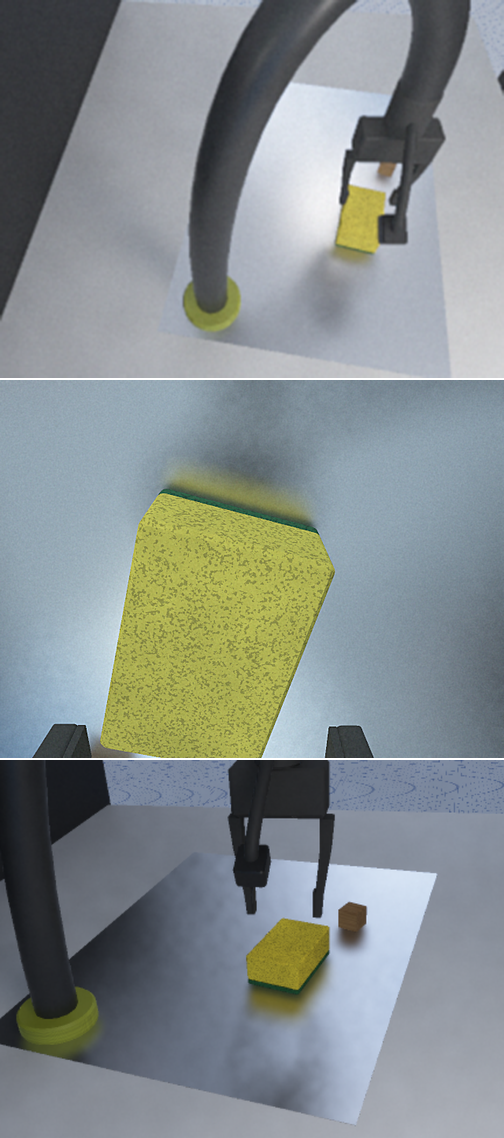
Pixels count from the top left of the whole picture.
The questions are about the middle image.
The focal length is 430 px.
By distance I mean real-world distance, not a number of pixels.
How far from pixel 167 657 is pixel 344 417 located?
0.113 meters

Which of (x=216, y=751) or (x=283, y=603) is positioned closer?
(x=283, y=603)

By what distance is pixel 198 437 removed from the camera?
167mm

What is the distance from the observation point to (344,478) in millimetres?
175

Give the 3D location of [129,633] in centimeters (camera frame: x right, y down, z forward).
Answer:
(-4.5, 2.3, 15.7)

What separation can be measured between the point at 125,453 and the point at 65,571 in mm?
61

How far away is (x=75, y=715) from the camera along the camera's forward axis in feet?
0.740

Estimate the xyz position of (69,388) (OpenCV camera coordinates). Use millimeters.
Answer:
(-67, -67, 159)

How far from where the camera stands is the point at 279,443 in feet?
0.554

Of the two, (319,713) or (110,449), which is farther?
(319,713)

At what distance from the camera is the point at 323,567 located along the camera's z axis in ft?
0.485

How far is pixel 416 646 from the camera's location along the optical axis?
0.211 m

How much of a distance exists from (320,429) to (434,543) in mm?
72

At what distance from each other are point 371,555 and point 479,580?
0.173ft

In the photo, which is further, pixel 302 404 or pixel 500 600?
pixel 500 600

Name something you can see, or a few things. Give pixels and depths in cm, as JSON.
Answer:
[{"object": "sponge", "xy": [211, 629], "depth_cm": 15.7}]

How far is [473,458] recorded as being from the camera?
173 mm

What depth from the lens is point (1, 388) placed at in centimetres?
15.9
